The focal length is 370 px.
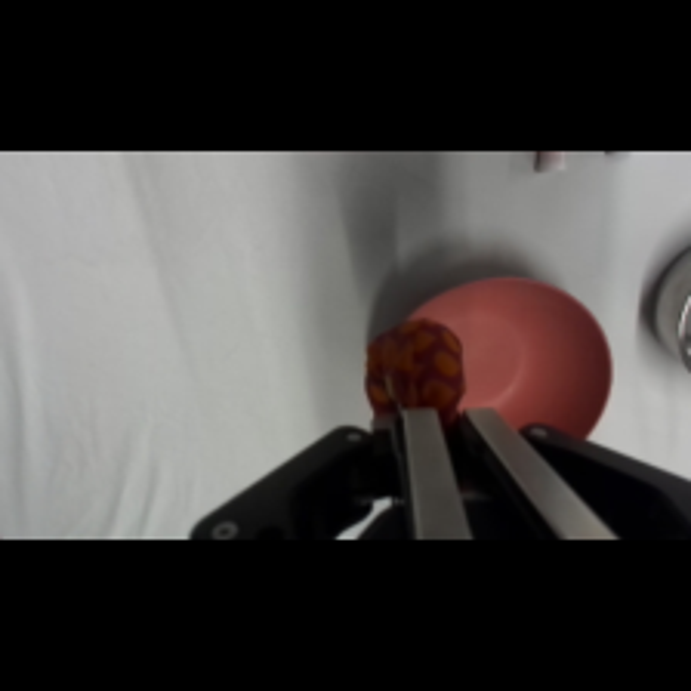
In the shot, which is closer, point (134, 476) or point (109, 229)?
point (109, 229)

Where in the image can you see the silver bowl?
[677,310]

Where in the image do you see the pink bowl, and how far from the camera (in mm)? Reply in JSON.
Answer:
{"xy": [525, 347], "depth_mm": 318}

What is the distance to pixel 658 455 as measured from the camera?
0.356 metres

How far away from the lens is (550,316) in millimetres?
285

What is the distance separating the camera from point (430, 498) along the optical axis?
79mm

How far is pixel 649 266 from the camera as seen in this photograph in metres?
0.301

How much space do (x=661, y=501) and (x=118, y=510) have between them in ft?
1.574

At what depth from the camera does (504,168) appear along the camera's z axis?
28.2 centimetres

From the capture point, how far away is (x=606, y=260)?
30.1cm

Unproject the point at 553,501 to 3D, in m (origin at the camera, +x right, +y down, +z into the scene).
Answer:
(0.043, 0.032, 0.078)

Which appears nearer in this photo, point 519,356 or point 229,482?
point 519,356

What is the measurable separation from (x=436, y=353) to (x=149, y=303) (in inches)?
11.38

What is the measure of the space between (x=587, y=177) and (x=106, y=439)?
491 millimetres

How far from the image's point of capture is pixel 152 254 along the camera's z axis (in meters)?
0.316

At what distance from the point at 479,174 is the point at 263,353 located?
0.231m

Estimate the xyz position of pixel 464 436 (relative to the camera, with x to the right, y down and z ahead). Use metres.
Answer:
(0.036, 0.027, 0.115)

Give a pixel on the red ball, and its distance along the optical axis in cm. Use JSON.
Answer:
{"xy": [414, 365], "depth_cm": 13.1}

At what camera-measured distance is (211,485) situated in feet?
1.290

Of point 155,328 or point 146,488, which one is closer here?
point 155,328
